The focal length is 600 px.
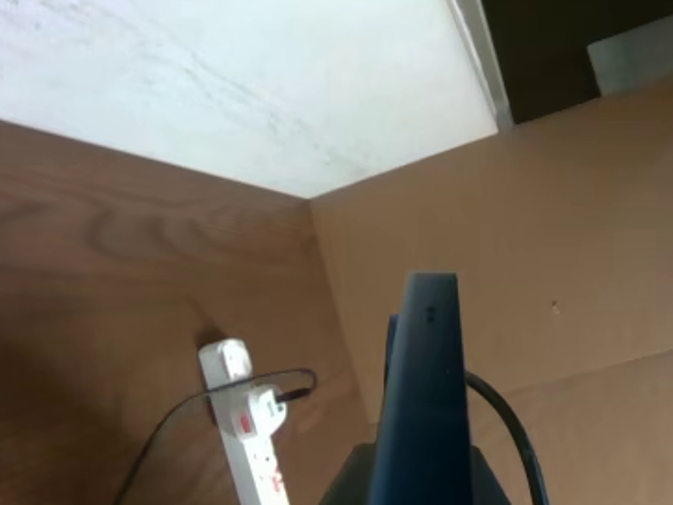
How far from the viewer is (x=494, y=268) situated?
95.4 centimetres

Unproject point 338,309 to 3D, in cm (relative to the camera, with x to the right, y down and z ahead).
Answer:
(0.7, 9.8, 105.4)

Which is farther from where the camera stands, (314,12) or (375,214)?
(375,214)

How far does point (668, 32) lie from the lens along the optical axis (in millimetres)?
904

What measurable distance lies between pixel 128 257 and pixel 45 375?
158mm

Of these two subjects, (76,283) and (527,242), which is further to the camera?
(527,242)

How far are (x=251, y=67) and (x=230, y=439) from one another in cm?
37.1

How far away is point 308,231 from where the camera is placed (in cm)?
105.3

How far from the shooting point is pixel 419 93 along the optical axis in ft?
2.234

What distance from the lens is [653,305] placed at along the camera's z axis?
860 millimetres

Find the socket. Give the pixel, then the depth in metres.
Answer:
(251, 466), 0.636 metres

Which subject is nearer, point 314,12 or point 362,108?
point 314,12

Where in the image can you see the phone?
(423, 420)

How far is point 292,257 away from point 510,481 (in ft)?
1.632

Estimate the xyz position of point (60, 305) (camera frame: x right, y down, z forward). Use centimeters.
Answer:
(-21.6, 4.2, 51.2)

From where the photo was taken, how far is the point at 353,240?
105.0 cm

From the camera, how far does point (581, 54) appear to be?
0.941 meters

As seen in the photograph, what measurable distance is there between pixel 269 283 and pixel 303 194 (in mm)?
239

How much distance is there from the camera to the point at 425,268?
999mm
